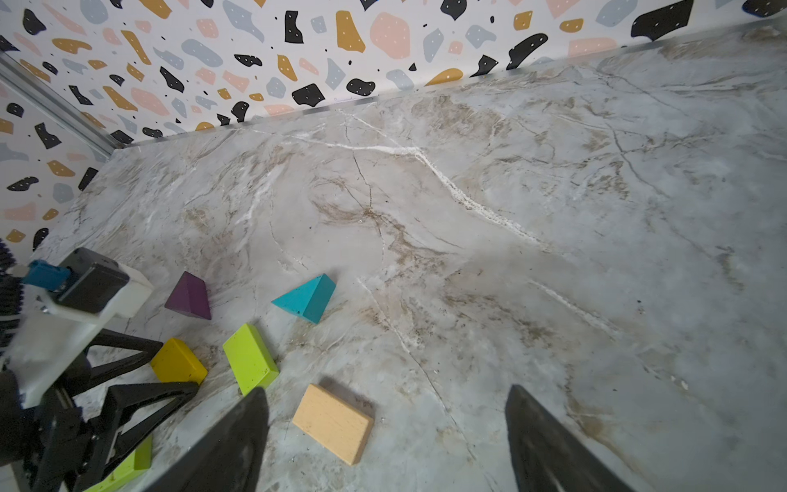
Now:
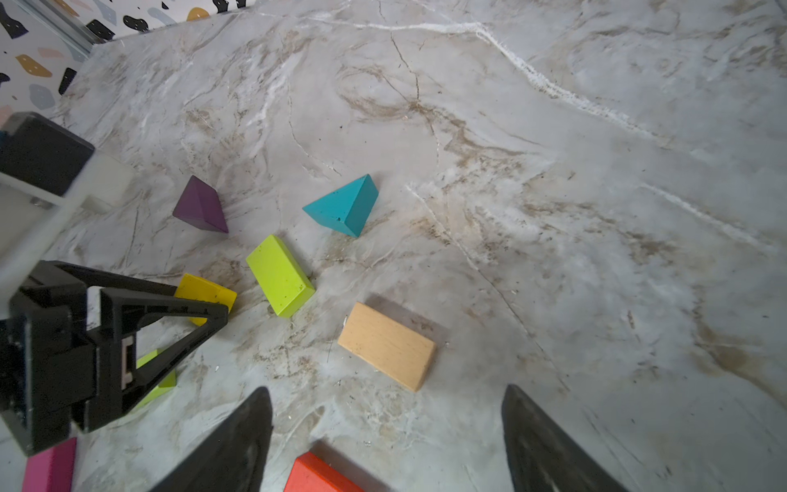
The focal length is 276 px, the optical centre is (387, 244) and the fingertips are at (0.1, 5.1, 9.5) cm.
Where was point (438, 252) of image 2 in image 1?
[379, 337]
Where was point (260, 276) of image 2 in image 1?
[232, 361]
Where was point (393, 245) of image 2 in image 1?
[345, 331]
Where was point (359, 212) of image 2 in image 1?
[317, 304]
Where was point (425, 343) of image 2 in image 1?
[361, 420]
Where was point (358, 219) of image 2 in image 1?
[316, 310]
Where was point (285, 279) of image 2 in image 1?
[253, 363]
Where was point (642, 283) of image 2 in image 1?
[529, 363]
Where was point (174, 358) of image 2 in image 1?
[148, 430]
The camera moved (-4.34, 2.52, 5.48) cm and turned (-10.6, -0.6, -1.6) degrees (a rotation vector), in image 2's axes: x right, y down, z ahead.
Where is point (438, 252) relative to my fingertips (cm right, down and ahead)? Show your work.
Match in image 1: (379, 337)
Lens distortion: small
Without the rotation = (379, 337) rotated by (10.6, 0.6, 1.6) degrees = (380, 283)
Disparity in x = 380 - 438 = -58 px
Pixels from centre = 380 - 387 = -7 px
Depth = (focal length × move right - pixels from centre × move ahead) / disparity = (276 × (-4.34) - (-7) × 5.48) / (-58) = (-1197.84 - (-38.36)) / (-58) = -1159.48 / (-58) = 20.0 cm
Right of the camera = (x - centre x) × depth / focal length = (438 - 387) × 20.0 / 276 = 3.7 cm
Down from the camera = (y - centre y) × depth / focal length = (252 - 244) × 20.0 / 276 = 0.6 cm
Offset = (right, down, depth) - fingertips = (3.7, 0.6, 20.0) - (0.1, 5.1, 9.5) = (3.6, -4.5, 10.5) cm
Between the fingers? no
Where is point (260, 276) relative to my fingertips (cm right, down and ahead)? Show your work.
Match in image 1: (232, 361)
Lens distortion: small, but non-square pixels can throw off triangulation
Depth by eye ≈ 21.8 cm
Right of the camera = (x - centre x) × depth / focal length = (260 - 387) × 21.8 / 276 = -10.0 cm
Down from the camera = (y - centre y) × depth / focal length = (276 - 244) × 21.8 / 276 = 2.5 cm
Offset = (right, down, depth) - fingertips = (-10.0, 2.5, 21.8) - (0.1, 5.1, 9.5) = (-10.1, -2.6, 12.3) cm
Between the fingers? no
